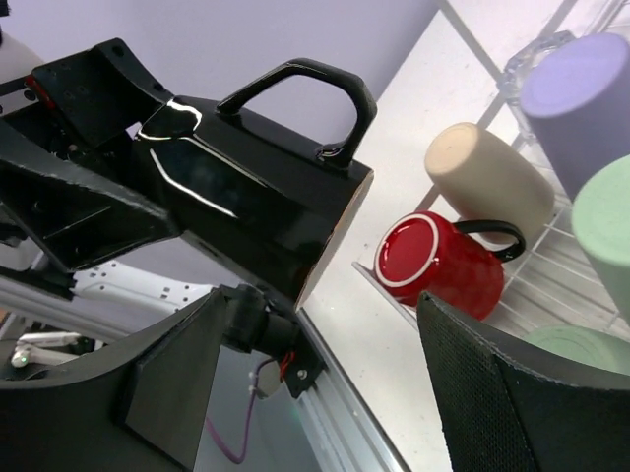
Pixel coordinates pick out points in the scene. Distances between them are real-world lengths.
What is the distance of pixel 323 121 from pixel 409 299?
579mm

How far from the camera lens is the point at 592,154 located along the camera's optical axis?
221 mm

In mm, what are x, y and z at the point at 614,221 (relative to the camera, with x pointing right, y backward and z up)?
(126, -166, 9)

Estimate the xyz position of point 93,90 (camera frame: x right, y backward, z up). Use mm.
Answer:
(-143, -238, 94)

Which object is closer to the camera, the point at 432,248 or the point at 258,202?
the point at 258,202

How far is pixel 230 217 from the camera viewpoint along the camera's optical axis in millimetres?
160

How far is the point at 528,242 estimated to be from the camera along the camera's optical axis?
0.343 meters

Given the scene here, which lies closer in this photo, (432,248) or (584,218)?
(584,218)

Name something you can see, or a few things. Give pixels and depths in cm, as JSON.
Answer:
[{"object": "black cup", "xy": [247, 197], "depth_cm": 15.9}, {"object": "tan cup", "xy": [487, 181], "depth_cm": 30.2}, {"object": "lavender cup", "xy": [581, 98], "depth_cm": 20.9}, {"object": "pale green cup", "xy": [605, 237], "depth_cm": 16.6}, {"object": "red cup", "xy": [443, 264], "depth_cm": 29.5}]

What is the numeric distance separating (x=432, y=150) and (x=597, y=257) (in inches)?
7.13

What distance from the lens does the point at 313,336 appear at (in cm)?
58.8

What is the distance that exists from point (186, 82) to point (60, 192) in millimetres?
576

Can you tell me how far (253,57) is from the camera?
712 millimetres

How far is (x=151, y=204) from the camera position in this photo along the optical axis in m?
0.172

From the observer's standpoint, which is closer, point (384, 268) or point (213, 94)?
point (384, 268)

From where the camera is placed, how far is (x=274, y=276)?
16.1 cm

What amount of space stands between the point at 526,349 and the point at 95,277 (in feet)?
1.851

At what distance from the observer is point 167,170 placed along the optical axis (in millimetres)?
168
